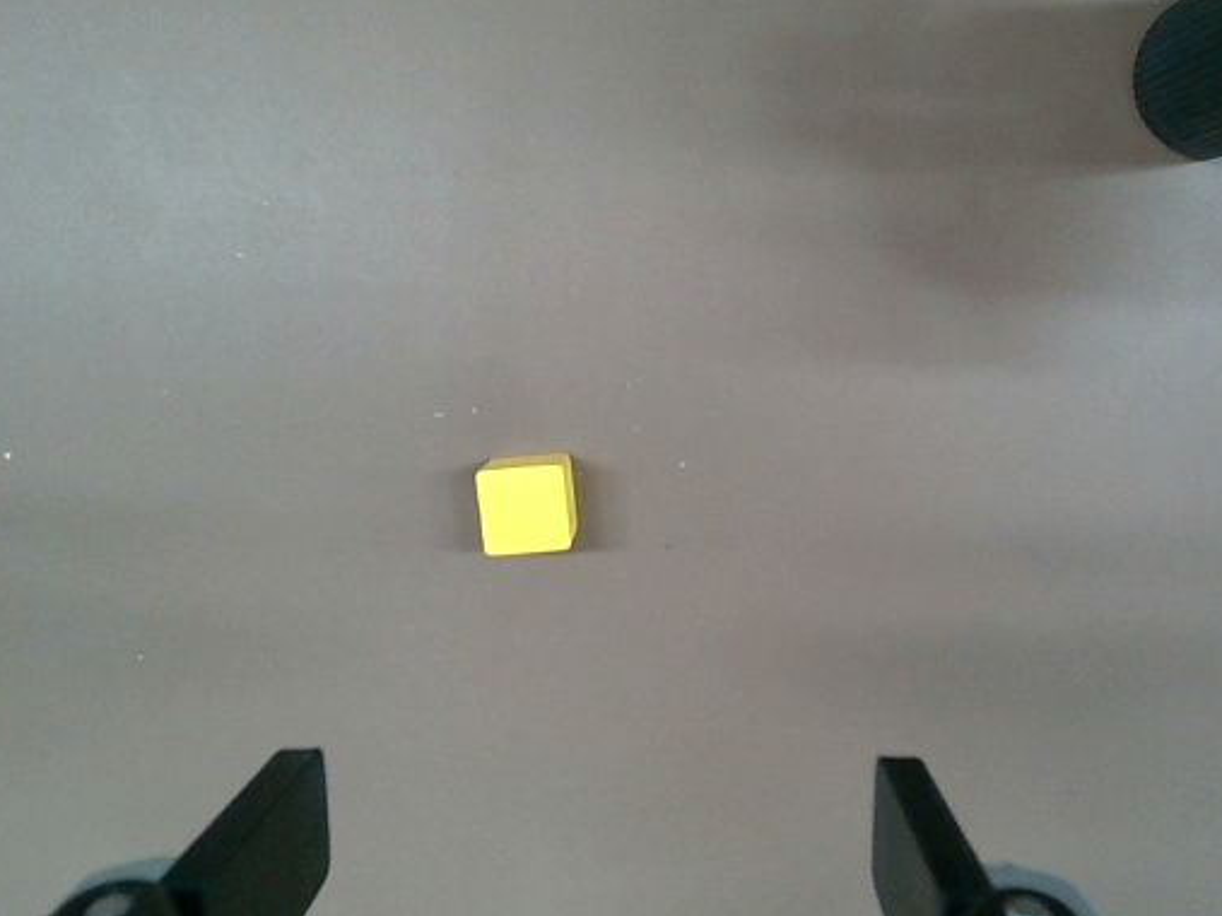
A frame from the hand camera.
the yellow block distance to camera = 525 mm
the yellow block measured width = 53 mm
